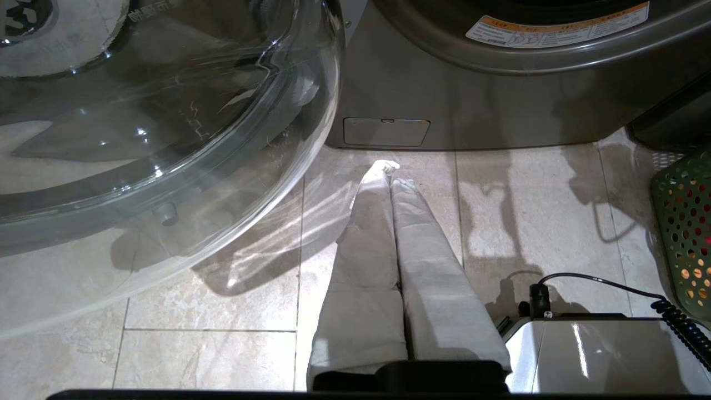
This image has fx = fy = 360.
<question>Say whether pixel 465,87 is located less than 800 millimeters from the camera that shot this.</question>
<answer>Yes.</answer>
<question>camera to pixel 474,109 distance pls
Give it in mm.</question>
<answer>Somewhere near 619 millimeters.</answer>
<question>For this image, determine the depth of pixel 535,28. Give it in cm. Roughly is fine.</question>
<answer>Around 48 centimeters.</answer>
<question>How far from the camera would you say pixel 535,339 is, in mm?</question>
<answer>The depth is 448 millimeters.</answer>
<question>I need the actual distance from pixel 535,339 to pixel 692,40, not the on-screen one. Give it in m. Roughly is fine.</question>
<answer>Estimated: 0.45 meters.</answer>
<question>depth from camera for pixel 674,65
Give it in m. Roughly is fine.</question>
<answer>Roughly 0.54 meters.</answer>
